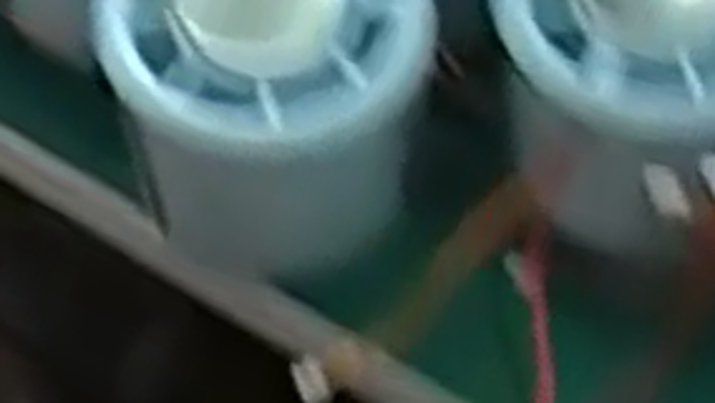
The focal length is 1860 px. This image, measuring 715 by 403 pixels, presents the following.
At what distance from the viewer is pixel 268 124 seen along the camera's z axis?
1.042 ft

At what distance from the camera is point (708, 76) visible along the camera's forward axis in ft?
1.034

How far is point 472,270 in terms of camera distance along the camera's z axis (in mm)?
345

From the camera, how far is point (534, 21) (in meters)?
0.320

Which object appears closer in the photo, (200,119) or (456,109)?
(200,119)

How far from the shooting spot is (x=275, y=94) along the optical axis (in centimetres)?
31.6

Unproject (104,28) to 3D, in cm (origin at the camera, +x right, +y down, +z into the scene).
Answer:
(-4.4, -3.0, 32.7)

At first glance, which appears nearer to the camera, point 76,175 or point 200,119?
point 200,119

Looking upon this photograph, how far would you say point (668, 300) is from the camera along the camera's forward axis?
345mm

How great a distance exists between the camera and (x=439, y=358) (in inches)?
13.77

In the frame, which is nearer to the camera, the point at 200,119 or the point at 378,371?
the point at 200,119

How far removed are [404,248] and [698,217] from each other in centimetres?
9.2

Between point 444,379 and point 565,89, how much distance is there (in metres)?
0.065

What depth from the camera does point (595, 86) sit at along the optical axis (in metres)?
0.316

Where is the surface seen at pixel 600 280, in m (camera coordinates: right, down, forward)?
(0.046, 0.015, 0.348)

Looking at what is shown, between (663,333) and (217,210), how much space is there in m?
0.088

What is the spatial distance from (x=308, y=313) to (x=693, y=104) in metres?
0.091

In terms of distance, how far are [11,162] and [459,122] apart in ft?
0.315

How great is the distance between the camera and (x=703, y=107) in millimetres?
314

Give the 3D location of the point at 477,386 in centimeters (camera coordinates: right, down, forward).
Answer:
(2.2, 3.5, 34.8)

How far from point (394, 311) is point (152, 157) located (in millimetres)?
54
